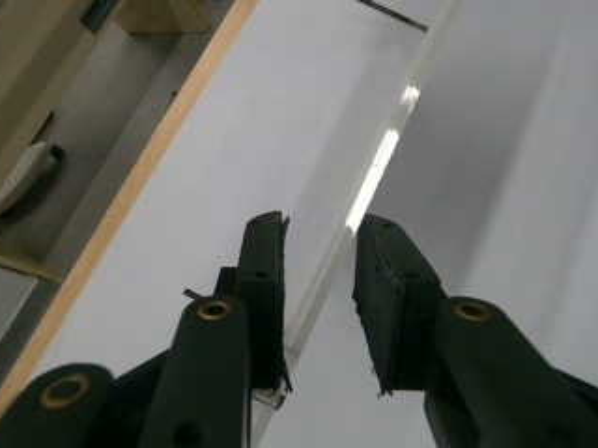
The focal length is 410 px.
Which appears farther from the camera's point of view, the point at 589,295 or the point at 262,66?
the point at 262,66

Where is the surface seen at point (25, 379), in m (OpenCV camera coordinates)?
(-0.288, 0.164, 0.409)

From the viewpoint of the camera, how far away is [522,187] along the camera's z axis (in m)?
0.29

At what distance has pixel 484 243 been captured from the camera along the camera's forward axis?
0.28m

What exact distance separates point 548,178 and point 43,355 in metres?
0.48

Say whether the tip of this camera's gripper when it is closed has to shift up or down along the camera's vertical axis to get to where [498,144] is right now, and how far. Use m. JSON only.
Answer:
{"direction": "up", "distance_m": 0.066}

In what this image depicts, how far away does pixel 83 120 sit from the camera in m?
1.78

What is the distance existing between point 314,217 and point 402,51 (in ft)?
0.59

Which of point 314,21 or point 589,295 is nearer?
point 589,295

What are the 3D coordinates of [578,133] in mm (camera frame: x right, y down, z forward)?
(191, -62, 286)

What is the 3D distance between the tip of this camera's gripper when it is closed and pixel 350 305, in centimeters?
19.6

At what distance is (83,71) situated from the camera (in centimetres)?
197.4

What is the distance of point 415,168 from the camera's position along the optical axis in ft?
1.06

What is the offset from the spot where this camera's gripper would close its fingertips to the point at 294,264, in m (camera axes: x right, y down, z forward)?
(-0.008, 0.025, 0.219)

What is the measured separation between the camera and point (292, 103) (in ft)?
1.34

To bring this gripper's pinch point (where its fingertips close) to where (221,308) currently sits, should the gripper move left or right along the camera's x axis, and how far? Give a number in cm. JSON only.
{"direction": "left", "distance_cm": 1.8}

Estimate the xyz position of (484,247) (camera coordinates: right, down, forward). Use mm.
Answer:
(125, 16, 279)

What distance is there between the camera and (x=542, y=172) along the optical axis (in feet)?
0.93

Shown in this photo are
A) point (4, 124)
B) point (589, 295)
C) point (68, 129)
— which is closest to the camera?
point (589, 295)

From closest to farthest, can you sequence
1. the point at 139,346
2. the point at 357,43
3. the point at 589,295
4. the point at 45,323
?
the point at 589,295 < the point at 139,346 < the point at 357,43 < the point at 45,323

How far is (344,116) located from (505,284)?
0.20m

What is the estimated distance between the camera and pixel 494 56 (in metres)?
0.34

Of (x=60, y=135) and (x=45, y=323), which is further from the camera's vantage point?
(x=60, y=135)

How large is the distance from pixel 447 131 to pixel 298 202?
0.13 m

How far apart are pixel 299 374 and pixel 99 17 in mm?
1456

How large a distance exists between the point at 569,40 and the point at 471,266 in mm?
195

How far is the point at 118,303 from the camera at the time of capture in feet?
1.30
